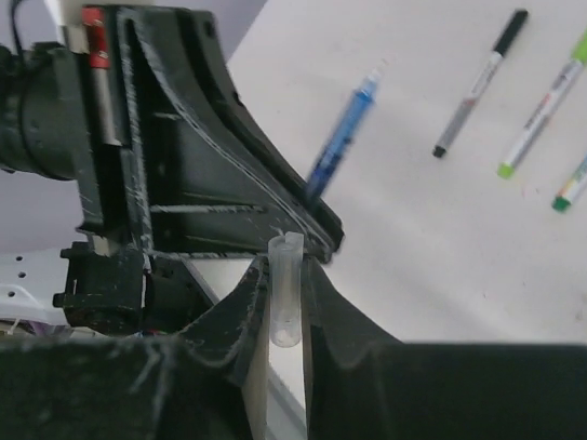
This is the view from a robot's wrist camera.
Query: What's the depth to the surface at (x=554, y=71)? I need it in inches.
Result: Depth: 12.8 in.
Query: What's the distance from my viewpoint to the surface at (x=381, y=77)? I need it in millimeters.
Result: 436 mm from the camera.
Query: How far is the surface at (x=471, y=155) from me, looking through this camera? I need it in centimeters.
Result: Around 34.6 cm.
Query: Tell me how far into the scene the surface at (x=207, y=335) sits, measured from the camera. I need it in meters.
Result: Roughly 0.081 m.
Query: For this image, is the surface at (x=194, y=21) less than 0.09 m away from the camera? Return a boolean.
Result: False
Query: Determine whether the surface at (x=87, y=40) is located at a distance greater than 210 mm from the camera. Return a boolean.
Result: False
